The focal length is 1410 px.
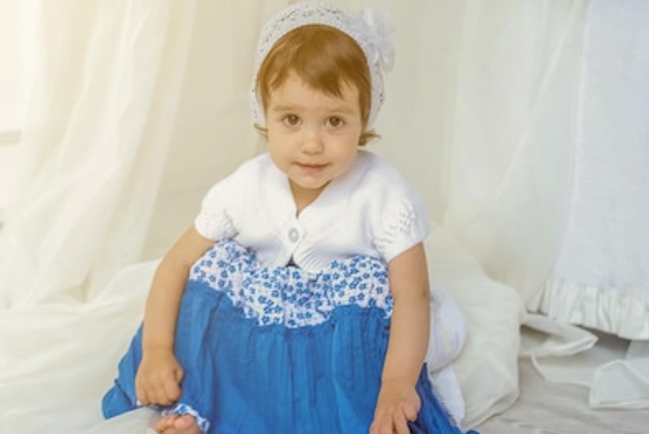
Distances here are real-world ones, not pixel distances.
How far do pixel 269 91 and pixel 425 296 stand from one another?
0.32m

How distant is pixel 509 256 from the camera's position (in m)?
2.25

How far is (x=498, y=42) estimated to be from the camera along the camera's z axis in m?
2.27

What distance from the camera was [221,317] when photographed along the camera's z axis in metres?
1.76

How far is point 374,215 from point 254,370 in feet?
0.81

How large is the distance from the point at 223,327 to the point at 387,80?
710 millimetres

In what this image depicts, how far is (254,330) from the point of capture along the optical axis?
1.75 m

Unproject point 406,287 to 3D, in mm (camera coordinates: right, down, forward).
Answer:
(100, 87, 1732)

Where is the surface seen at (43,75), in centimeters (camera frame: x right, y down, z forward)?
(-41, -21, 207)

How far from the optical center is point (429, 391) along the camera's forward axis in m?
1.74

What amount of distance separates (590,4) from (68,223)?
0.88m

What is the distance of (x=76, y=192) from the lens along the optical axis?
6.82 feet

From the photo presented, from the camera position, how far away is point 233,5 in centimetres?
222

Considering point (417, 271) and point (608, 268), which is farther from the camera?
point (608, 268)

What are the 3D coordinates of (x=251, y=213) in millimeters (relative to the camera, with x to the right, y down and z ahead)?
(-95, -4, 1822)

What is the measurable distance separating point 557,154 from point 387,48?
52cm

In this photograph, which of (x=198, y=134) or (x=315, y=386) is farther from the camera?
(x=198, y=134)

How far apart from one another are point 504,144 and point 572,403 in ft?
1.63

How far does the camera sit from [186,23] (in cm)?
210

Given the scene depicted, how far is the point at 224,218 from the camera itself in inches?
72.0
